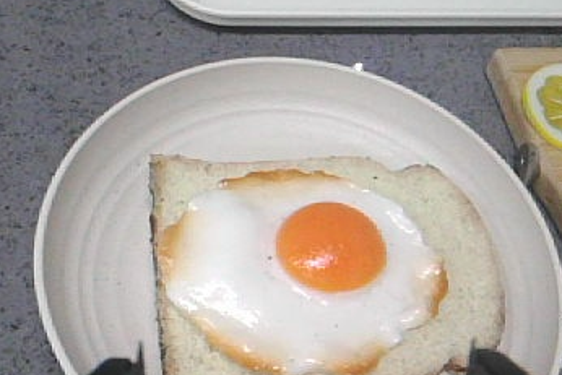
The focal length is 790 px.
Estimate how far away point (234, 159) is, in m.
0.347
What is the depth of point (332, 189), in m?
0.317
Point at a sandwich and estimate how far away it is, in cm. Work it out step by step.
Location: (315, 273)
Edge pixels: (156, 290), (500, 268)
Apparent span = √((500 - 156)² + (290 - 268)²) = 345 px
Actual span ≈ 13.5 cm
Depth = focal length × actual span / apparent span = 790 × 13.5 / 345 = 30.9 cm
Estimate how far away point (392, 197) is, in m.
0.323
